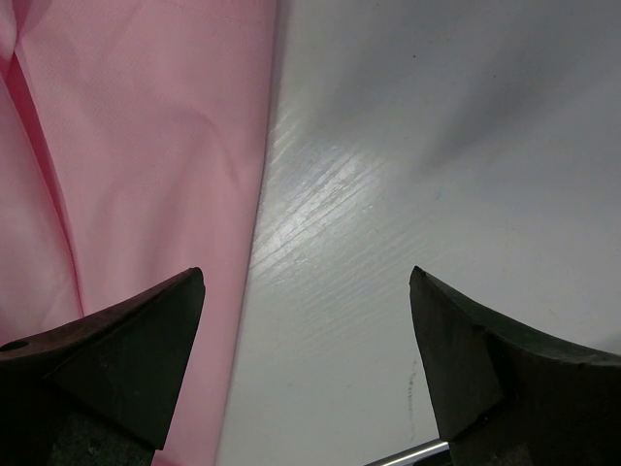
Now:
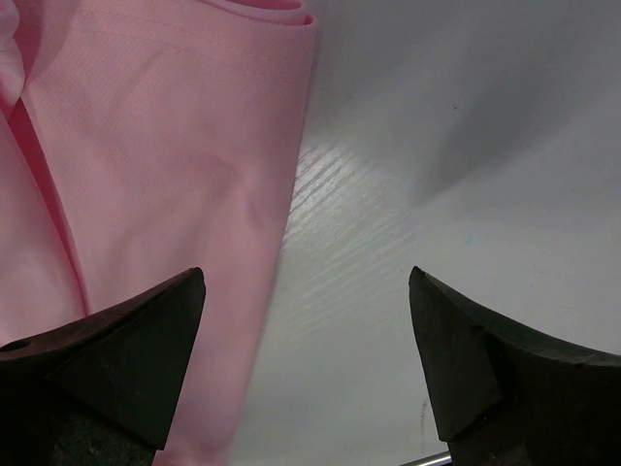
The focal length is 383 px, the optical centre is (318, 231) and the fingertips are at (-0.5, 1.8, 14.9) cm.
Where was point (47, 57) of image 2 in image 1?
[38, 12]
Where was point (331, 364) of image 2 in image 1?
[315, 337]
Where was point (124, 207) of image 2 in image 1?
[110, 162]
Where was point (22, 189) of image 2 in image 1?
[15, 145]
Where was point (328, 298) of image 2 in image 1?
[307, 260]
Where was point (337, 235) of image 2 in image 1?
[312, 191]
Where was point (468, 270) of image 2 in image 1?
[441, 229]
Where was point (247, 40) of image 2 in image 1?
out of view
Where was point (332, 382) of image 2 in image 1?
[317, 357]
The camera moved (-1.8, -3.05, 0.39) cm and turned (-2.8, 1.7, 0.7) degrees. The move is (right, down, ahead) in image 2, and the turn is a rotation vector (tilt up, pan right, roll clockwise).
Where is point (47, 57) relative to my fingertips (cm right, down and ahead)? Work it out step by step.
Same point in image 1: (38, 12)
Lens distortion: small
Without the rotation = (38, 12) rotated by (2.8, -1.7, -0.7) degrees = (8, -15)
Shift in y = -15 - 57 = -72 px
Pixels from centre = -15 - 231 = -246 px
Depth = (focal length · move down - pixels from centre · move ahead) / shift = (383 · (-3.05) - (-246) · 0.39) / (-72) = (-1168.15 - (-95.94)) / (-72) = -1072.21 / (-72) = 14.9 cm
Right of the camera ≈ -10.7 cm
Down from the camera ≈ -6.8 cm
Offset = (right, down, depth) - fingertips = (-10.7, -6.8, 14.9) - (-0.5, 1.8, 14.9) = (-10.2, -8.6, 0.0) cm
Between the fingers? no
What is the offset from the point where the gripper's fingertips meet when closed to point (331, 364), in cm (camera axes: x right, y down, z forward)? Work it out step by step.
Same point in image 1: (315, 337)
Lens distortion: small
Without the rotation = (315, 337) rotated by (2.8, -1.7, -0.7) degrees = (305, 317)
Shift in y = 317 - 364 = -47 px
Pixels from centre = 317 - 231 = 86 px
Depth = (focal length · move down - pixels from centre · move ahead) / shift = (383 · (-3.05) - 86 · 0.39) / (-47) = (-1168.15 - 33.54) / (-47) = -1201.69 / (-47) = 25.6 cm
Right of the camera = (x - centre x) · depth / focal length = (331 - 318) · 25.6 / 383 = 0.9 cm
Down from the camera = (y - centre y) · depth / focal length = (364 - 231) · 25.6 / 383 = 8.9 cm
Offset = (right, down, depth) - fingertips = (0.9, 8.9, 25.6) - (-0.5, 1.8, 14.9) = (1.4, 7.1, 10.7) cm
Between the fingers? no
